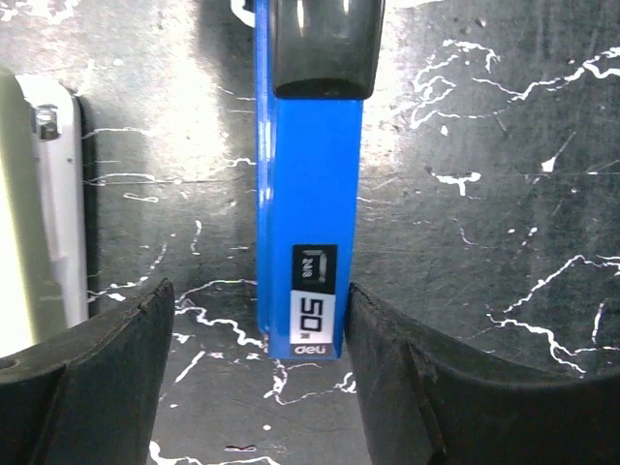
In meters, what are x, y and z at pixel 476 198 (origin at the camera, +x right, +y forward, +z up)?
(0.063, 0.168, 0.013)

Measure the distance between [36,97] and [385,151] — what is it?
126mm

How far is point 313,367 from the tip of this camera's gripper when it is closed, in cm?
4.6

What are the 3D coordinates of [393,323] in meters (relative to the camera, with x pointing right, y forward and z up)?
(0.020, 0.103, -0.022)

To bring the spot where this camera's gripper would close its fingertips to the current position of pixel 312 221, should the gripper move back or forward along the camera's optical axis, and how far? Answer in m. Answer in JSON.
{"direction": "back", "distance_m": 0.030}

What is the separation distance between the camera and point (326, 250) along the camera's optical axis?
12.2 cm

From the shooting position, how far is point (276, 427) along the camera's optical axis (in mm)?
171

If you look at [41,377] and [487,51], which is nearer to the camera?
[41,377]

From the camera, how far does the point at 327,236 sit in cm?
12.1

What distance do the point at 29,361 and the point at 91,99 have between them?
0.108m

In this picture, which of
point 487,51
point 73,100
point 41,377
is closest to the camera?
point 41,377

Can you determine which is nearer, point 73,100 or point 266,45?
point 266,45

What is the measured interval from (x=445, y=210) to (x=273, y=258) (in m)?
0.079

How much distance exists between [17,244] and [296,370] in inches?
4.35

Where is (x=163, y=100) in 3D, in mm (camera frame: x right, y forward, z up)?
(-54, 148, 48)

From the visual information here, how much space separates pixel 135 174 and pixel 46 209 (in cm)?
3.3

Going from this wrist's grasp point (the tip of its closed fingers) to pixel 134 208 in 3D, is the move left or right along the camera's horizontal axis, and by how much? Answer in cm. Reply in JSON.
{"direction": "left", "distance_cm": 4.7}

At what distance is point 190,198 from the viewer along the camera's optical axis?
15.4cm

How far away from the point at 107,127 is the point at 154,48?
0.109 ft

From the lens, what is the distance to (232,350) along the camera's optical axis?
0.164 metres

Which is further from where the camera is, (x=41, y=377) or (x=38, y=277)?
(x=38, y=277)

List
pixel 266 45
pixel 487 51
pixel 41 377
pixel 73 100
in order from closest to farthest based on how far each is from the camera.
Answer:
pixel 41 377, pixel 266 45, pixel 73 100, pixel 487 51

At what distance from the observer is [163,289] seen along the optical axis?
5.06 inches

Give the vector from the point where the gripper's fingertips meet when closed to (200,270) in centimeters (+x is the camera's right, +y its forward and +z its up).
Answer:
(-2.4, 1.0, 0.4)

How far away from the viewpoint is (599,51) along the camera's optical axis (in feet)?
0.544

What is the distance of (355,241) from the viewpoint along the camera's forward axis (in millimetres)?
164

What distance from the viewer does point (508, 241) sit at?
172 mm
